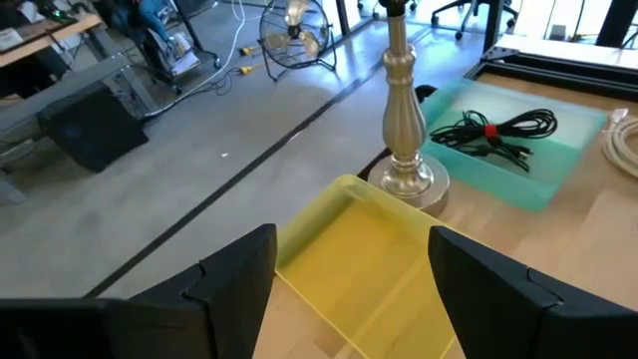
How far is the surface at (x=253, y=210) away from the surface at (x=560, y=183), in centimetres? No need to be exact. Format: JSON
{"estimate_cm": 148}

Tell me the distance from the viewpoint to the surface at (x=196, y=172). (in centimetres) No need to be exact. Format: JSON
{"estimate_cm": 213}

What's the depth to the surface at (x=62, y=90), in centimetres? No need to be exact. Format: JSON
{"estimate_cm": 227}

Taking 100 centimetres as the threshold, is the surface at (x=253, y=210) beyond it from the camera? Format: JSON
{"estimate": true}

